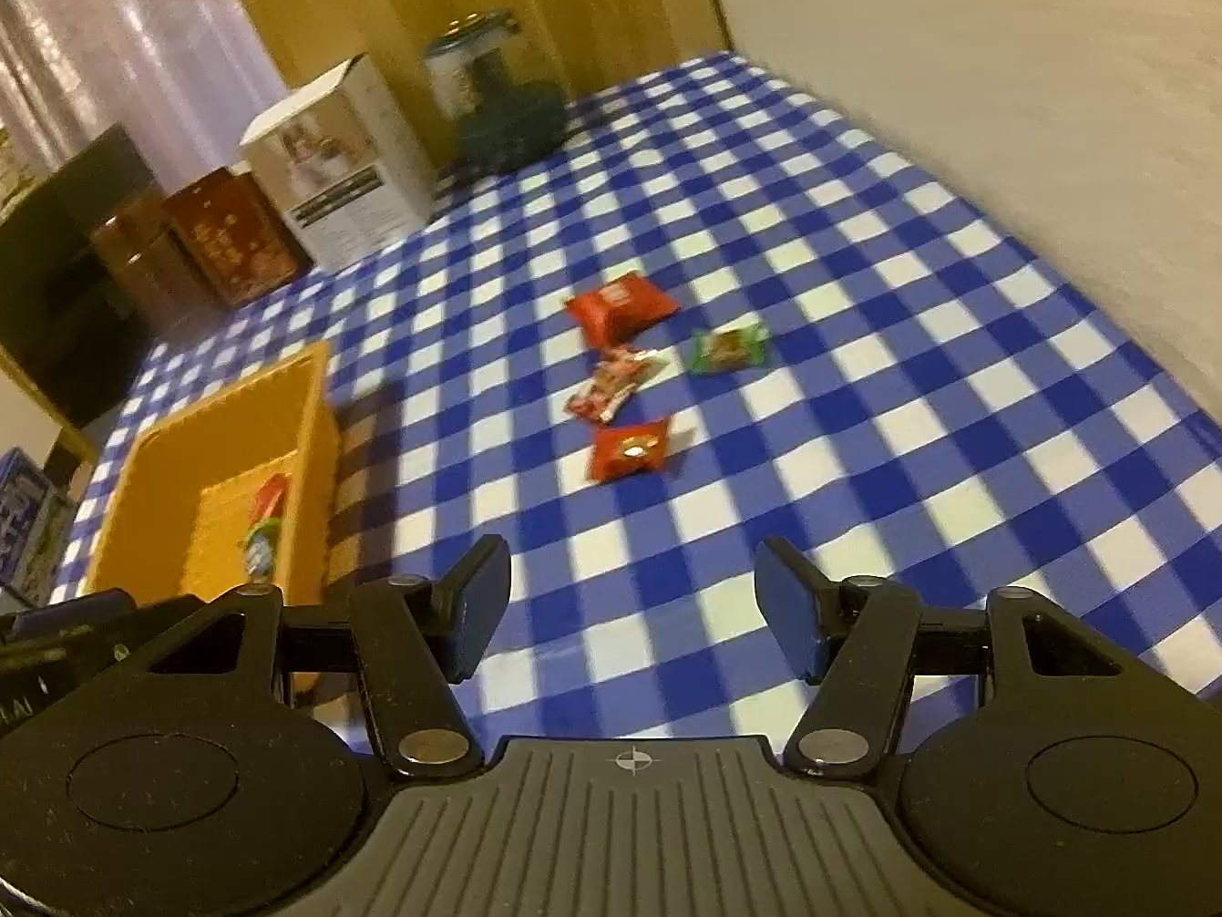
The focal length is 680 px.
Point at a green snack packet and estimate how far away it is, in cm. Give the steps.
Location: (733, 350)
Opposite edges: (693, 354), (768, 343)
Apparent size = sqrt((768 - 693)^2 + (354 - 343)^2) = 76 px
True size: about 4.2 cm
Distance = focal length * true size / apparent size = 680 * 4.2 / 76 = 37.6 cm
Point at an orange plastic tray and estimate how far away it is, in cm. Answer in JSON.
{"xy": [176, 527], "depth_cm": 44.3}
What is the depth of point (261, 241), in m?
0.672
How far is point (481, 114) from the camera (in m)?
0.647
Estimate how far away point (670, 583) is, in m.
0.300
